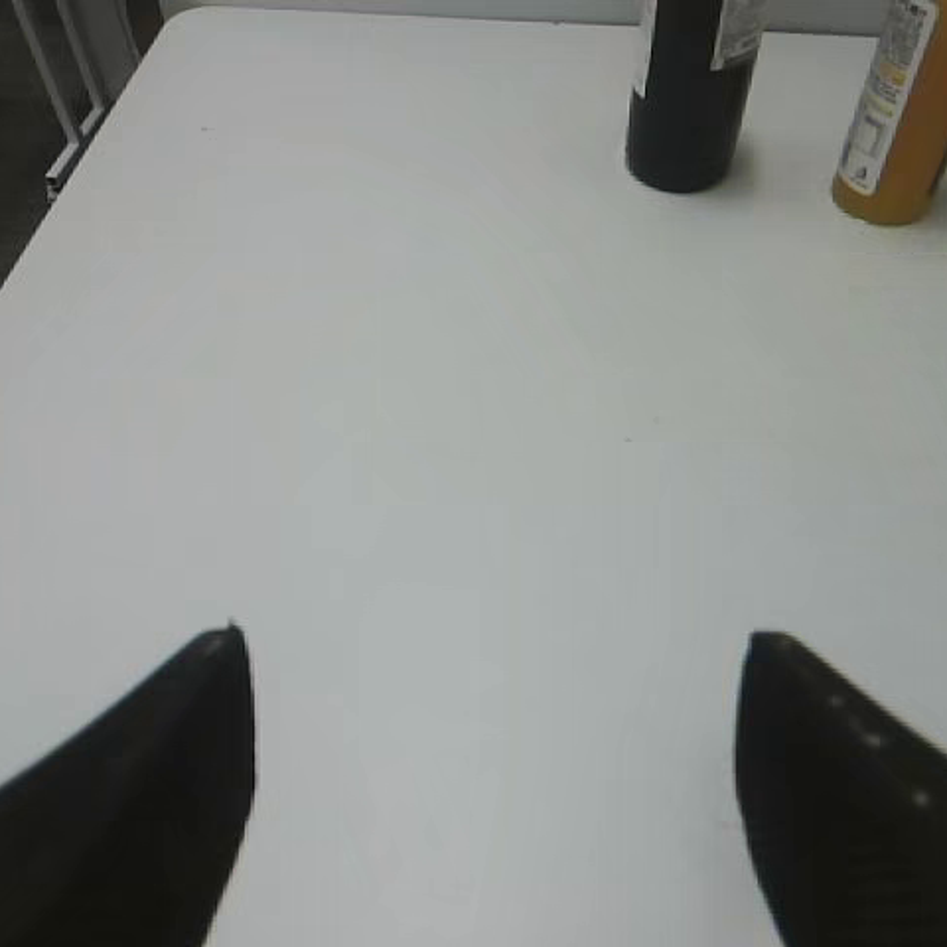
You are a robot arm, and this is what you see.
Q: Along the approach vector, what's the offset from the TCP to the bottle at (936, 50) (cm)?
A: 37.7 cm.
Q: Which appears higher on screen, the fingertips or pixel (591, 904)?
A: The fingertips.
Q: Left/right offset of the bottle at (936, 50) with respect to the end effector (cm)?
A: 20.5 cm right.
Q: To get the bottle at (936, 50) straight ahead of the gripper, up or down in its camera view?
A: Up.
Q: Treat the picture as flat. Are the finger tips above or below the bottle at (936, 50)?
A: Below.
